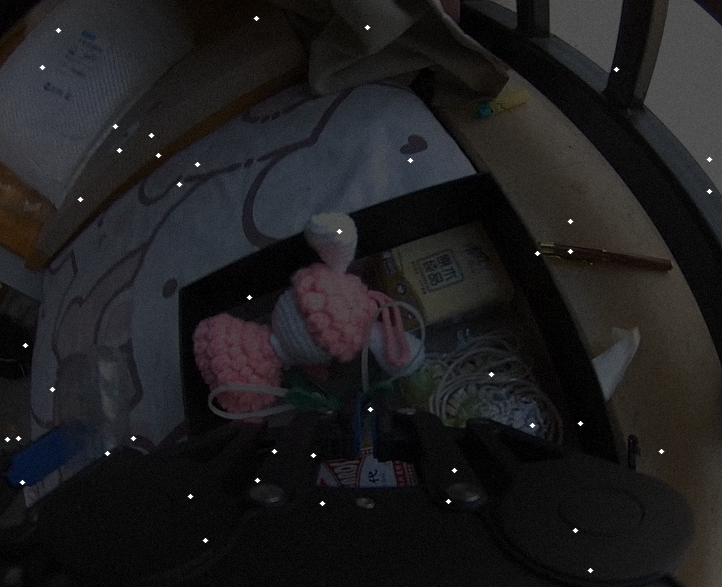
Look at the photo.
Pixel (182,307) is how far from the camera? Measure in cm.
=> 17.9
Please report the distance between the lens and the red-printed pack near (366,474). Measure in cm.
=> 17.0
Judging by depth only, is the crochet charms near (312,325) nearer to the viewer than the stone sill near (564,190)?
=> yes
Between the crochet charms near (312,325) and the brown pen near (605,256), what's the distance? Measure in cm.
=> 24.8
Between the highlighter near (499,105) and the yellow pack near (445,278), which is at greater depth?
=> highlighter
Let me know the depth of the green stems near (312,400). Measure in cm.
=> 17.1
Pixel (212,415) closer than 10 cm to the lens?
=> no
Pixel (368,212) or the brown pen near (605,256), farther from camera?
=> brown pen near (605,256)
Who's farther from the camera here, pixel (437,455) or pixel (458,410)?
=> pixel (458,410)
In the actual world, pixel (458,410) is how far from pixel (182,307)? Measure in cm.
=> 16.7
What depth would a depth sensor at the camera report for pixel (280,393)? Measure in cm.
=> 16.5
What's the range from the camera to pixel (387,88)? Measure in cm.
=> 31.0
